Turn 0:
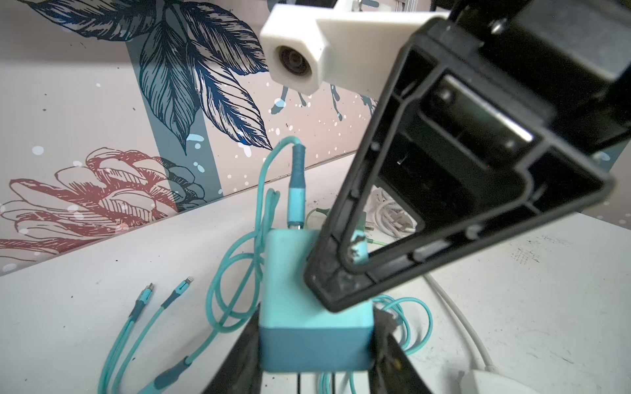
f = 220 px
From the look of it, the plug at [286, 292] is 0.08 meters from the camera.
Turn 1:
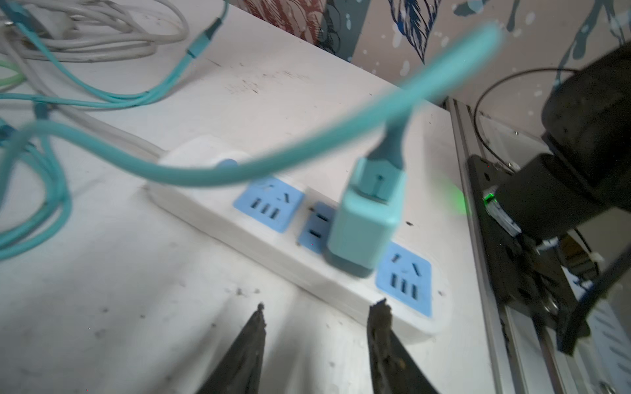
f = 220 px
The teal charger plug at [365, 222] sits 0.09 meters from the camera.
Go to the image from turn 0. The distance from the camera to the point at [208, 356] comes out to 0.21 meters.
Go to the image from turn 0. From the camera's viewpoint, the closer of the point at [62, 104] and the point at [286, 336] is the point at [286, 336].
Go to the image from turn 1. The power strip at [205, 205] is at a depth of 0.12 meters.
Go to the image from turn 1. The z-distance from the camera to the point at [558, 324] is 0.16 meters.
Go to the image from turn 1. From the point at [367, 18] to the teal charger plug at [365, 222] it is 0.48 meters.
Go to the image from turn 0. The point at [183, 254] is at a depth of 0.31 meters.
